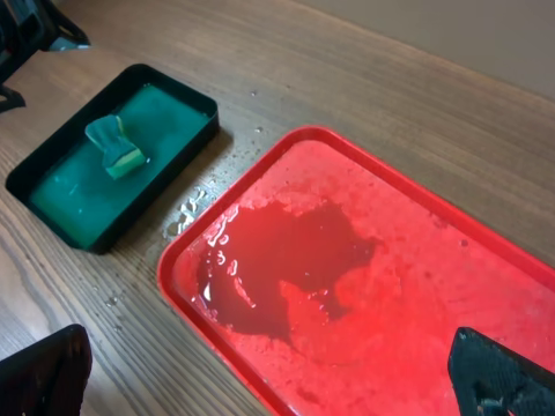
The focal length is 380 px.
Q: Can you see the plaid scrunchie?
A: no
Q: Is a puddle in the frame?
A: yes
